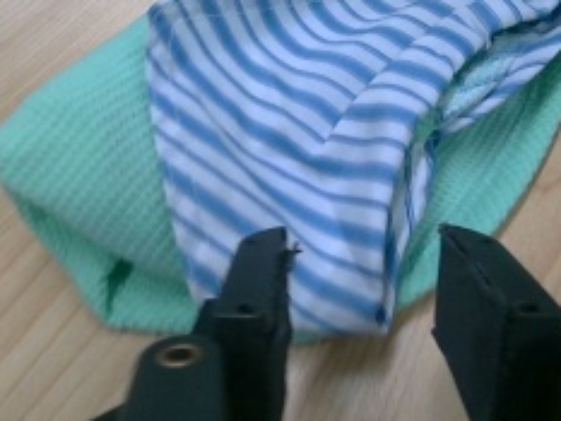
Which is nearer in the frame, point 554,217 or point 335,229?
point 335,229

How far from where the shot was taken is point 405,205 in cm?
13.9

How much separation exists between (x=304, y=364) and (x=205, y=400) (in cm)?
7.6

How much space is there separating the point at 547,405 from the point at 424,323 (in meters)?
0.062

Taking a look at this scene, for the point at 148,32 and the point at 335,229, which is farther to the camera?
the point at 148,32

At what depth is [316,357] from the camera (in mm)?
133

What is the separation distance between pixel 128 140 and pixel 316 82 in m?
0.055

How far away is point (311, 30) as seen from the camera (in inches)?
6.41

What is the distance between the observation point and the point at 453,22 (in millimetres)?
156

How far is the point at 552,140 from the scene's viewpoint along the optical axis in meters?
0.156

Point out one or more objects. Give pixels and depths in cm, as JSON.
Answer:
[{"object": "green cloth", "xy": [83, 193], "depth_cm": 13.7}]

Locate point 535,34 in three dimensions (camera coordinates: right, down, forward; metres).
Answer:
(0.081, -0.055, 0.163)

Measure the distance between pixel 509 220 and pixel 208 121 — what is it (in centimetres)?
8.9

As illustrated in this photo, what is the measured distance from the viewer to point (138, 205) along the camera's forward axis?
0.138 metres

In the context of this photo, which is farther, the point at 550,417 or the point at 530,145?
the point at 530,145

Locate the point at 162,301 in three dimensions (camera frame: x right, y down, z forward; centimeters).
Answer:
(-3.2, 2.5, 14.3)

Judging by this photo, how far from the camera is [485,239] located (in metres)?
0.093

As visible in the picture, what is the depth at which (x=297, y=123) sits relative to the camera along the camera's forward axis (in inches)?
5.78
